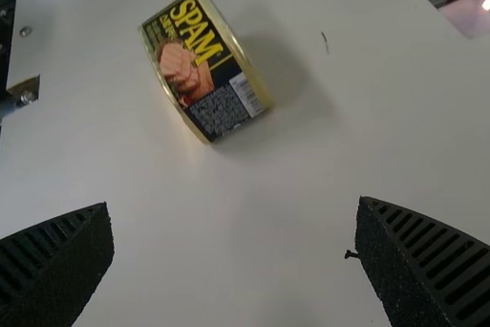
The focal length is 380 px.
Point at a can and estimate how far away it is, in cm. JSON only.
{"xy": [206, 74], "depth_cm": 20.8}
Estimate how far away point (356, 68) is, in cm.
24.0
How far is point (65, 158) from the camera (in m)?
0.296
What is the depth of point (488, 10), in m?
0.230
